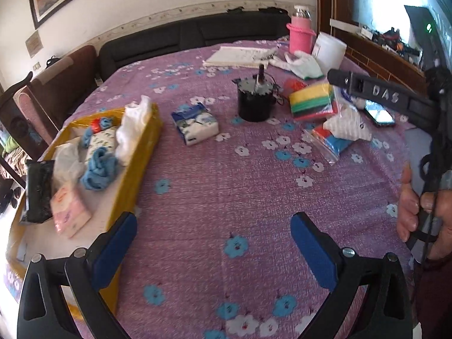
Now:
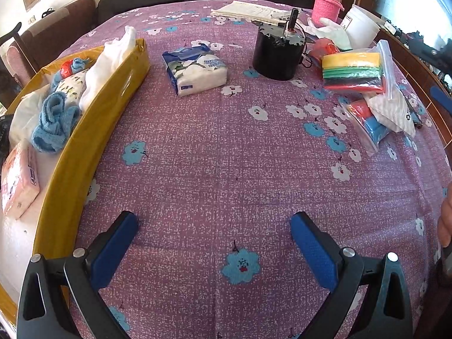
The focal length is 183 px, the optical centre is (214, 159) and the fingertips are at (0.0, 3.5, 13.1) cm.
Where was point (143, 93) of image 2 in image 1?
[161, 144]
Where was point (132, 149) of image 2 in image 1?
[161, 184]
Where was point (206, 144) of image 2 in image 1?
[208, 176]
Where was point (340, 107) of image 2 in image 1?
[306, 133]
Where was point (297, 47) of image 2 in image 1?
[266, 95]
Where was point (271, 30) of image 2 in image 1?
[246, 85]
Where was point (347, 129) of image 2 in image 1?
[312, 148]
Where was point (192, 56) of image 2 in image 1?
[193, 115]
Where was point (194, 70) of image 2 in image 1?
[195, 127]
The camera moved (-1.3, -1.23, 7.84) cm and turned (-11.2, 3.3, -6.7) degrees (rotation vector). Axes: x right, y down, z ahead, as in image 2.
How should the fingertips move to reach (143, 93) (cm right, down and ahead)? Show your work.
Same point in image 1: (161, 144)
Lens distortion: too large to triangulate
Estimated depth: about 17.7 cm
Right of the camera: about -7.7 cm
Down from the camera: about -7.2 cm
Offset = (right, down, depth) - fingertips = (-7.7, -7.2, 17.7) - (0.0, 3.5, 13.1) = (-7.7, -10.7, 4.6) cm
Between the fingers? no
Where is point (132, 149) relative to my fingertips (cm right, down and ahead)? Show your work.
Same point in image 1: (161, 184)
Lens distortion: too large to triangulate
Estimated depth: about 13.9 cm
Right of the camera: about -6.7 cm
Down from the camera: about -0.9 cm
Offset = (right, down, depth) - fingertips = (-6.7, -0.9, 13.9) - (0.0, 3.5, 13.1) = (-6.7, -4.4, 0.8) cm
Between the fingers? no
